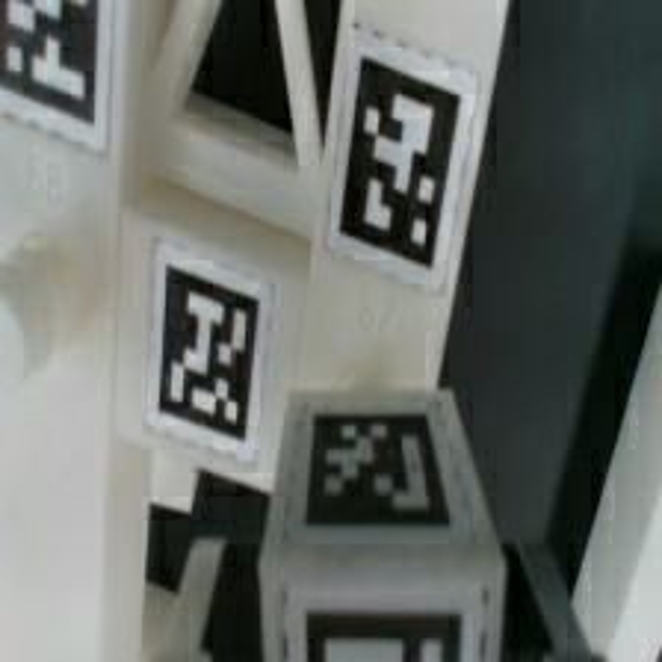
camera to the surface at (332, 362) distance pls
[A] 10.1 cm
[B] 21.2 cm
A

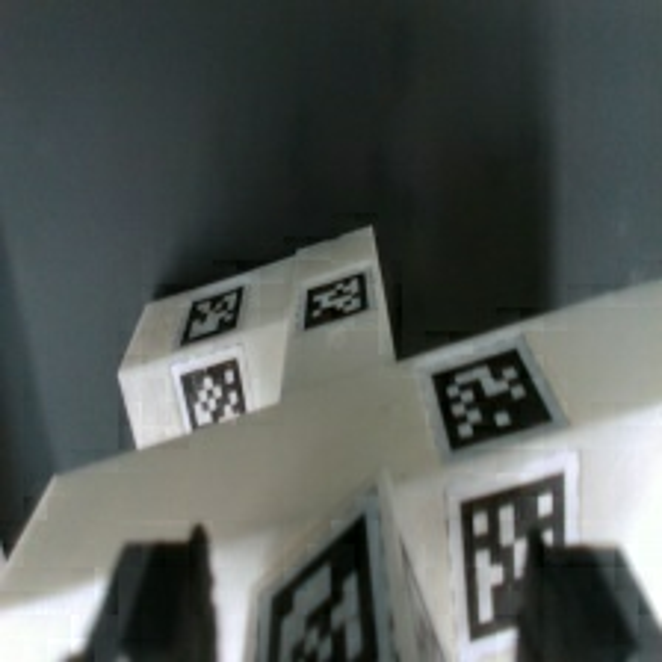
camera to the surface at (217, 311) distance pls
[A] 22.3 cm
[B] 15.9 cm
B

